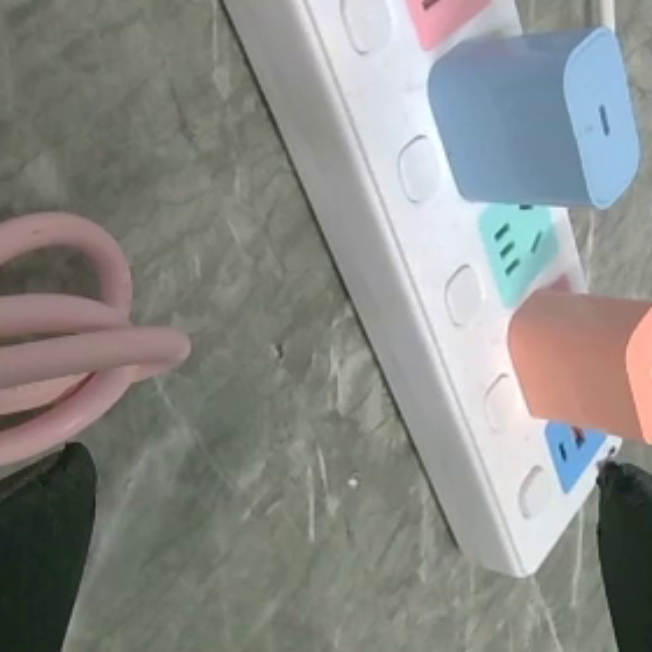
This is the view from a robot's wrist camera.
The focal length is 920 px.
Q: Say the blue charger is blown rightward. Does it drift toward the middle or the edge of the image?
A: the edge
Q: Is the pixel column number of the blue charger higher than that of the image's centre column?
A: yes
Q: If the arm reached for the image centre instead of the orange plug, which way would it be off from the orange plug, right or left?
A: left
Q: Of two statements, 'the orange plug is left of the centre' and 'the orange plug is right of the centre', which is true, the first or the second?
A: the second
